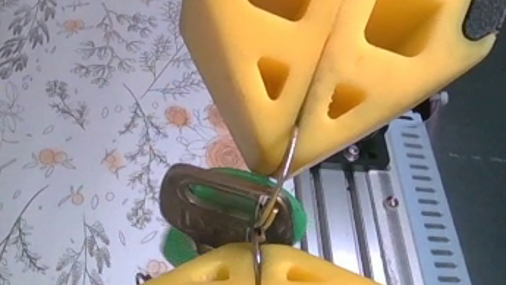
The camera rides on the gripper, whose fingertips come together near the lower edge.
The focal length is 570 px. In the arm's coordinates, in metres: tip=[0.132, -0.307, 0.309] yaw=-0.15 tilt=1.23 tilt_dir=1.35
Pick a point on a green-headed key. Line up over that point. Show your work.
Green-headed key: at (213, 199)
Going straight down, the gripper lands at: (257, 272)
Offset right in the image ≈ -0.009 m
Offset up in the image ≈ 0.009 m
Image right, in the arm's axes = (cos(yaw), sin(yaw)) = (cos(-0.15), sin(-0.15)) = (0.989, -0.149)
Image up, in the arm's axes = (-sin(yaw), cos(yaw)) = (0.149, 0.989)
Move = offset right × image right + offset up × image up = -0.009 × (0.989, -0.149) + 0.009 × (0.149, 0.989) = (-0.008, 0.010) m
Goal = tip + move = (0.132, -0.307) + (-0.008, 0.010) = (0.124, -0.297) m
Length of the move = √((-0.008)² + 0.010²) = 0.013 m
Lined up already (within 0.02 m)? 0.013 < 0.02, so yes
